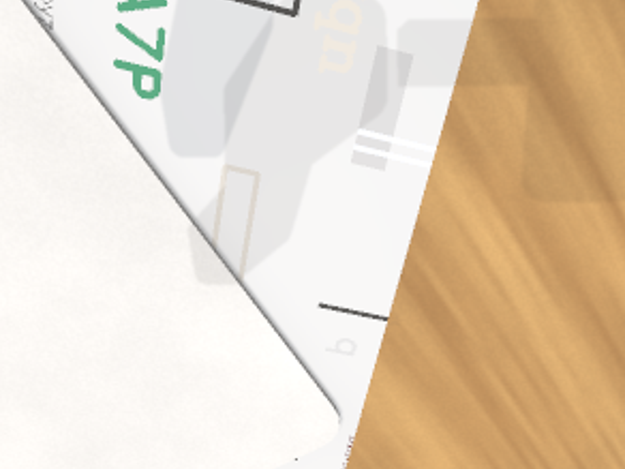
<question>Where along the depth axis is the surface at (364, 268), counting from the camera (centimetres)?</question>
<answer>16.4 centimetres or so.</answer>
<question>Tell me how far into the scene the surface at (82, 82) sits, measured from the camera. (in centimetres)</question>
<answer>Looks like 15.1 centimetres.</answer>
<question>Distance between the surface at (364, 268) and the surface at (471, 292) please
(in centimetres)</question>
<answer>Close to 2.3 centimetres.</answer>
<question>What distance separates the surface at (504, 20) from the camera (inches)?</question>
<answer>Around 5.6 inches.</answer>
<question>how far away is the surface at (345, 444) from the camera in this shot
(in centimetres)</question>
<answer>Roughly 18.3 centimetres from the viewpoint.</answer>
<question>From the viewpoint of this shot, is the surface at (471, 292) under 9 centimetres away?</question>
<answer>nope</answer>
